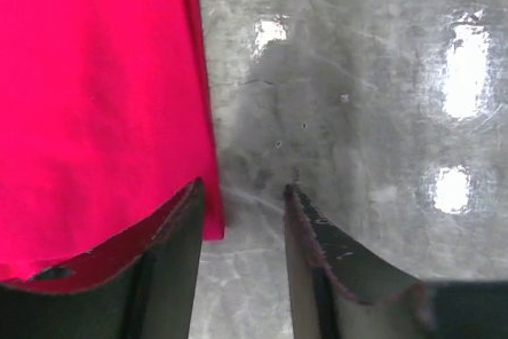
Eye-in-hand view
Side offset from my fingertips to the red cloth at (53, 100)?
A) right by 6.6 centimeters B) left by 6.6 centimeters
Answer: B) left by 6.6 centimeters
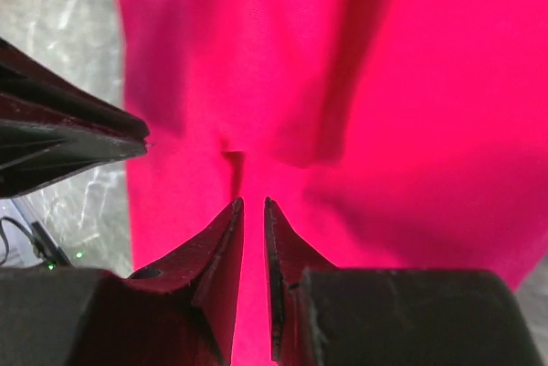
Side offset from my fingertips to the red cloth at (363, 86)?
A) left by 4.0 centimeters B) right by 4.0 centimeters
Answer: B) right by 4.0 centimeters
